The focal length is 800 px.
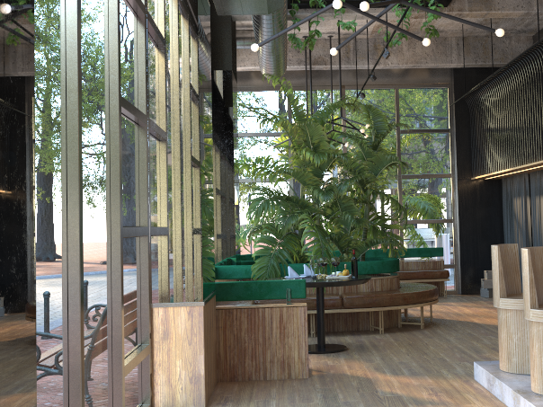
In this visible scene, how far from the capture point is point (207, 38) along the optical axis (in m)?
6.71

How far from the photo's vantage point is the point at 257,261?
975 cm

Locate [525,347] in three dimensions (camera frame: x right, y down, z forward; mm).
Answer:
(1912, 1084, 5910)

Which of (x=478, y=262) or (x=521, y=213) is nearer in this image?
(x=521, y=213)

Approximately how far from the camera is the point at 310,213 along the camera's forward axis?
392 inches

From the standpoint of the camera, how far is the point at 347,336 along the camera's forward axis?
9.33 metres

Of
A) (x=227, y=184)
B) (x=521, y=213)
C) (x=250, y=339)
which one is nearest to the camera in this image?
(x=250, y=339)

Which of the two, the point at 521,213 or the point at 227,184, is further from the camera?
the point at 521,213

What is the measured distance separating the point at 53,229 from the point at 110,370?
1.41 meters

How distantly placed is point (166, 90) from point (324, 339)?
356cm

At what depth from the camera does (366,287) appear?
387 inches

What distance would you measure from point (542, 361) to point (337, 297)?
425 cm

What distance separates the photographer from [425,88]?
46.6 feet

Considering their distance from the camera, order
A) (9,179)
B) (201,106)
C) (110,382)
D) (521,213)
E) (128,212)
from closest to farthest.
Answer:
(9,179) < (110,382) < (128,212) < (201,106) < (521,213)

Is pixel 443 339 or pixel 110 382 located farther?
pixel 443 339

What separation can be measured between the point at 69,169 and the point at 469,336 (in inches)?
242

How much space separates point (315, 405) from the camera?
5.87 metres

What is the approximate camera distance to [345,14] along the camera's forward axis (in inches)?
396

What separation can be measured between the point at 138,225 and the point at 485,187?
9.36 metres

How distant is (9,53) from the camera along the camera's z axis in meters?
1.86

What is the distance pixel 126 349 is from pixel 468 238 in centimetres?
965

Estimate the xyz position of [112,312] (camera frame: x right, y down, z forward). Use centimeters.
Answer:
(-95, 65, 492)

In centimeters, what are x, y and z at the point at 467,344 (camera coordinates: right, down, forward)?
(208, 150, 837)
